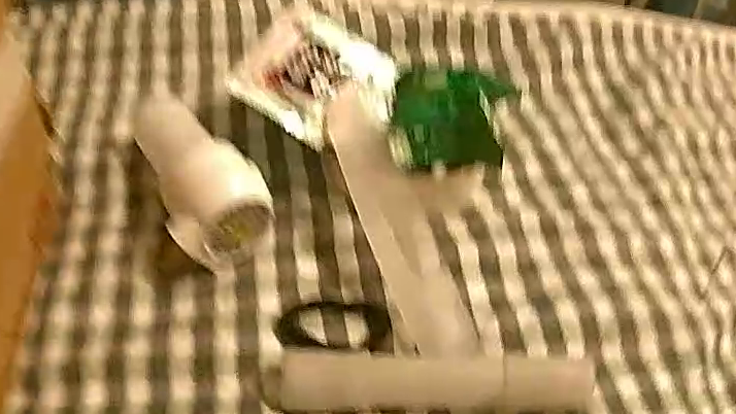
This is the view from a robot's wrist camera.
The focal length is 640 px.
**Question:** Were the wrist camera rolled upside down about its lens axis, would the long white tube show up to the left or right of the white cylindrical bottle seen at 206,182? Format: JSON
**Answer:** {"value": "left"}

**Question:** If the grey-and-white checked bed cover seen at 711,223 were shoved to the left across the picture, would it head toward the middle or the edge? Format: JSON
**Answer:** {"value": "the middle"}

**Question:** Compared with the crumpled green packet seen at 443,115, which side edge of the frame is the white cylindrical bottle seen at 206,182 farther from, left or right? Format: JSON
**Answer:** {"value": "right"}

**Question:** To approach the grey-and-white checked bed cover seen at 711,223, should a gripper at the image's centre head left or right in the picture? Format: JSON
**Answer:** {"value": "right"}

